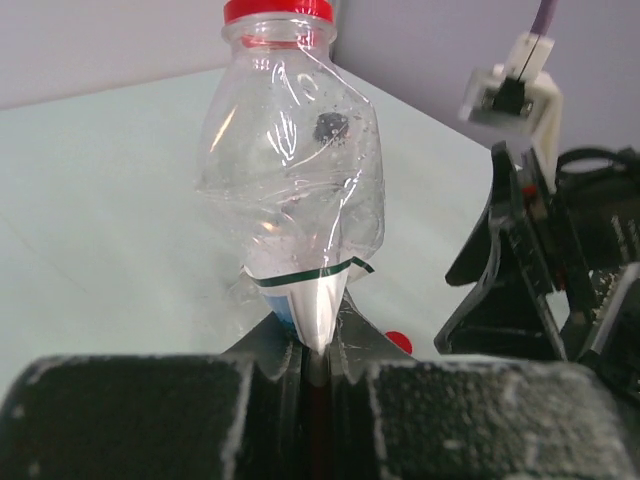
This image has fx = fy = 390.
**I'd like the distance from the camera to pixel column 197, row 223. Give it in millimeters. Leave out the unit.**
447

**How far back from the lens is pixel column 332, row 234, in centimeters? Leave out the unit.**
9.2

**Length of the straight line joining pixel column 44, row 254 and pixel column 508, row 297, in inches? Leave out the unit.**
16.3

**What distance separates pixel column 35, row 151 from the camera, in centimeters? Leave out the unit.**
48.8

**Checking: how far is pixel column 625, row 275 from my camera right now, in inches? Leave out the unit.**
20.9

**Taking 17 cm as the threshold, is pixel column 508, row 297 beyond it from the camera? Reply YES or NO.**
YES

